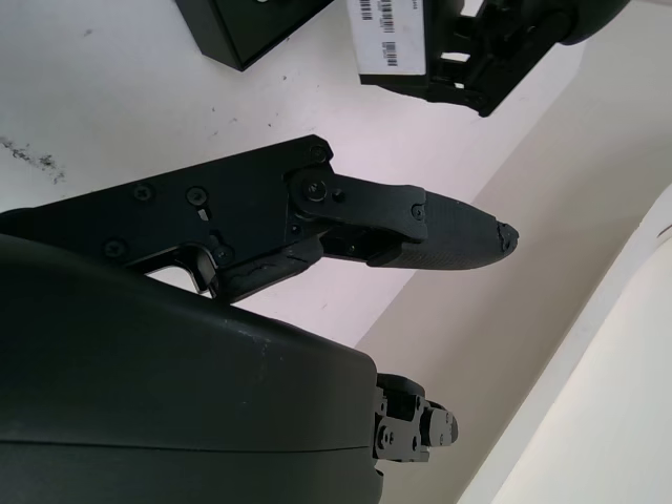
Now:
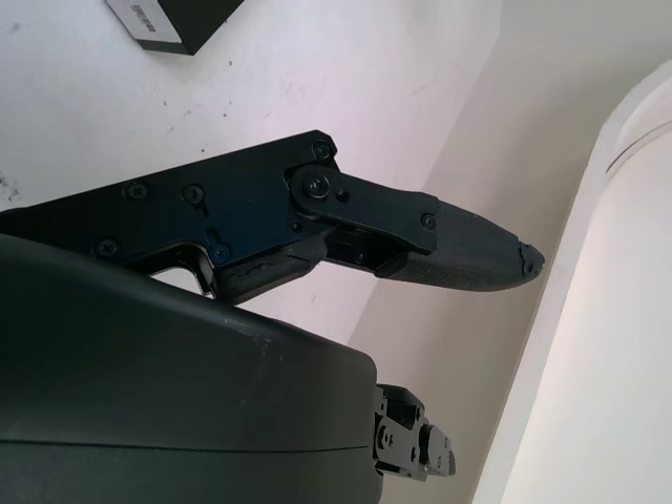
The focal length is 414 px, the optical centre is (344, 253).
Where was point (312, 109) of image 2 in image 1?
[359, 129]
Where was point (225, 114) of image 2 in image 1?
[270, 124]
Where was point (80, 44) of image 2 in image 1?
[143, 48]
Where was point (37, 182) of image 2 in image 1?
[81, 168]
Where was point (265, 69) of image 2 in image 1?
[318, 87]
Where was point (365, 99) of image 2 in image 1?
[417, 124]
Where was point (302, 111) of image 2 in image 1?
[349, 130]
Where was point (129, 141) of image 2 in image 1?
[173, 140]
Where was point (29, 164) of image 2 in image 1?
[78, 151]
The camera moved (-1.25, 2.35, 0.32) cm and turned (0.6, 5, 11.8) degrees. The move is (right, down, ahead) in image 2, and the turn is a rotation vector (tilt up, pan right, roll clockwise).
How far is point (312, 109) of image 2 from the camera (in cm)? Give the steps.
Same point in image 1: (359, 129)
Lens distortion: small
With the camera's turn undone = (359, 129) rotated by (-0.6, -5, -11.8) degrees = (298, 137)
Parallax in y = 137 − 109 = 28 px
Pixels from centre = 137 − 253 = -116 px
Depth = (focal length × move down − pixels from centre × move ahead) ÷ parallax = (414 × 2.35 − (-116) × 0.32) ÷ 28 = (972.9 − (-37.12)) ÷ 28 = 1010.02 ÷ 28 = 36.1 cm
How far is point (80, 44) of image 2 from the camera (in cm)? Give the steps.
Same point in image 1: (143, 48)
Lens distortion: small
With the camera's turn undone = (143, 48) rotated by (-0.6, -5, -11.8) degrees = (58, 94)
Parallax in y = 94 − 44 = 50 px
Pixels from centre = 94 − 253 = -159 px
Depth = (focal length × move down − pixels from centre × move ahead) ÷ parallax = (414 × 2.35 − (-159) × 0.32) ÷ 50 = (972.9 − (-50.88)) ÷ 50 = 1023.78 ÷ 50 = 20.5 cm
